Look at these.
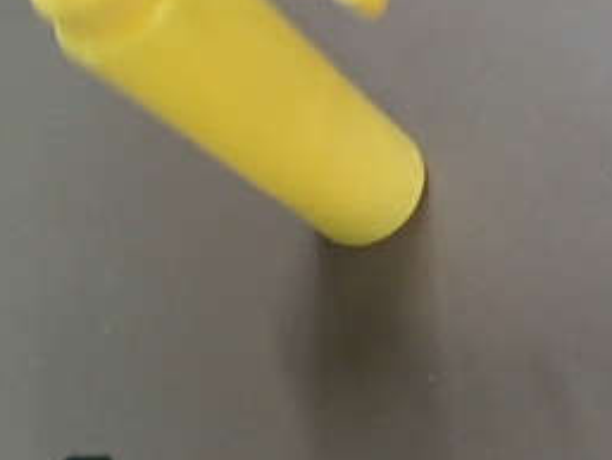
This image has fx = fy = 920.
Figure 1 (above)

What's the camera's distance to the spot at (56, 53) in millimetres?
493 mm

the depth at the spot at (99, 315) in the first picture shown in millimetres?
399 mm

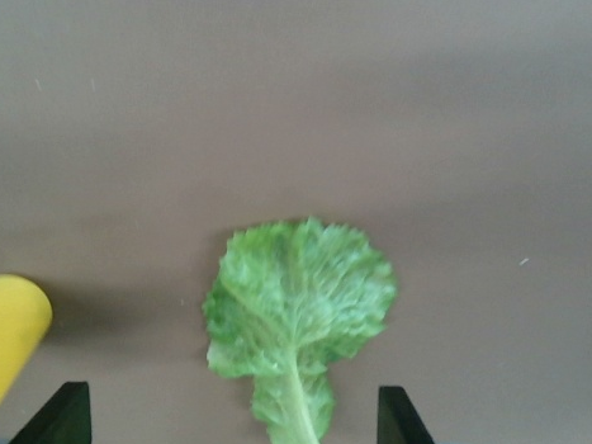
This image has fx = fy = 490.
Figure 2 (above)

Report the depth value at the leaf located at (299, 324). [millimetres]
292 mm

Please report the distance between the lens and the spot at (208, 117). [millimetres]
264 mm

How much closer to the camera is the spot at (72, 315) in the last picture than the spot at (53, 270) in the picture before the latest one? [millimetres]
127 mm

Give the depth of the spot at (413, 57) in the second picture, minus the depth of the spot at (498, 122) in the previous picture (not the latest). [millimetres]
-62 mm

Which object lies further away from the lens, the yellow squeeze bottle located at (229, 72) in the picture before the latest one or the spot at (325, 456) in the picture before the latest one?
the spot at (325, 456) in the picture before the latest one

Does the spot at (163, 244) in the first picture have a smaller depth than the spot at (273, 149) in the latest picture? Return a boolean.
false

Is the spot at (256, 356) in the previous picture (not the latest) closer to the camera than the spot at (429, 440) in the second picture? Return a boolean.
false

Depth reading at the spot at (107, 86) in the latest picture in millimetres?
253 mm

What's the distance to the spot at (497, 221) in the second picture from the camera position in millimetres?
304 mm

